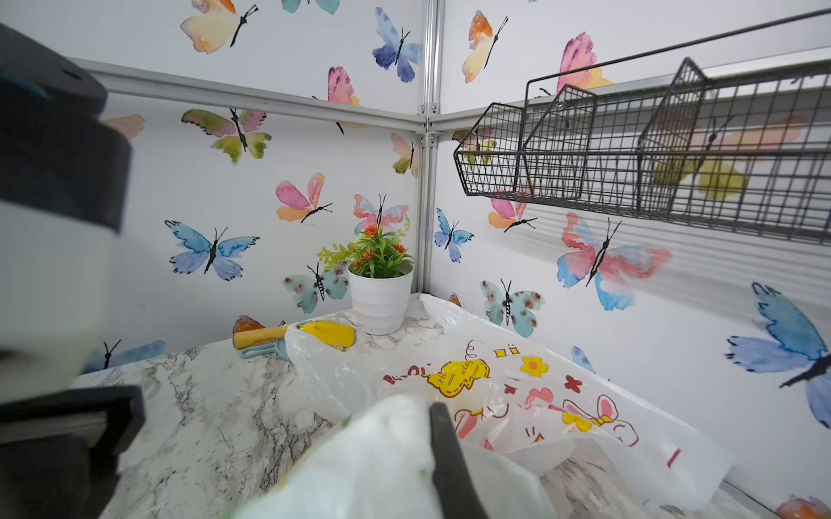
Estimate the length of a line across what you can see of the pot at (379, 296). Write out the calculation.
Actual size ≈ 10.5 cm
Edges: (352, 300), (408, 298)
Apparent size = √((408 - 352)² + (300 - 298)²) = 56 px
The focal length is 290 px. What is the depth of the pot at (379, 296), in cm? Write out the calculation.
Depth = focal length × actual size / apparent size = 290 × 10.5 / 56 = 54.4 cm
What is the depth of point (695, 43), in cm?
31.9
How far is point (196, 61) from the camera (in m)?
0.47
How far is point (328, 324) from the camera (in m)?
0.54
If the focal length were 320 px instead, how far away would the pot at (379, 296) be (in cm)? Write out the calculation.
Depth = focal length × actual size / apparent size = 320 × 10.5 / 56 = 60.0 cm
